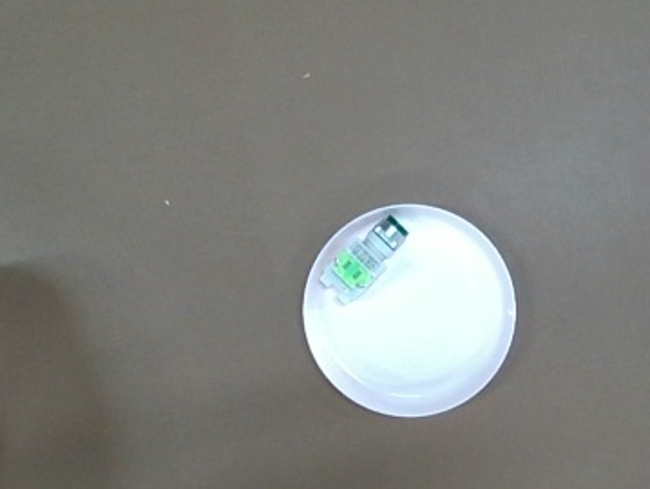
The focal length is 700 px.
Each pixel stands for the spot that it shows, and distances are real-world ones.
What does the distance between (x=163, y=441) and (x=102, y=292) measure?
5.75 inches

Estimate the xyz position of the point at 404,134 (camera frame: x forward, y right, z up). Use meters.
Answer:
(0.624, 0.071, 0.095)

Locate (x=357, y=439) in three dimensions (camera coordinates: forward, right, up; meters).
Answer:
(0.621, 0.029, -0.176)

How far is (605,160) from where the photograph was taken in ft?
1.943

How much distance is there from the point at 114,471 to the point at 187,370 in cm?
11.8

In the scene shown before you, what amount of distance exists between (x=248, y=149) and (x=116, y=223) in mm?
138

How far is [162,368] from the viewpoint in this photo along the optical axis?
654mm

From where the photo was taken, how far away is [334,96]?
2.083 feet

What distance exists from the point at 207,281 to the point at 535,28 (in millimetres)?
364

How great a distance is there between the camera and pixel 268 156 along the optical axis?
643mm

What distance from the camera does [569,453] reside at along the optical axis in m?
0.588

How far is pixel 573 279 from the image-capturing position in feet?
1.947

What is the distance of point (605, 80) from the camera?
595mm

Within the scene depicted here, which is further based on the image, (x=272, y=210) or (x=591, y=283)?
(x=272, y=210)

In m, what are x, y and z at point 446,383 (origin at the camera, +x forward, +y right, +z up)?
(0.604, 0.107, -0.122)

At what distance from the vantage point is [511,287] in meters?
0.591

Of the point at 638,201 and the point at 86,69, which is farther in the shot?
the point at 86,69

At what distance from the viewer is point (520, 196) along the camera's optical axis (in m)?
0.604

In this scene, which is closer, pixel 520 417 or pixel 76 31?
pixel 520 417

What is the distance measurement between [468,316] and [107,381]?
0.334 m

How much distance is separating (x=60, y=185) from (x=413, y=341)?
347mm
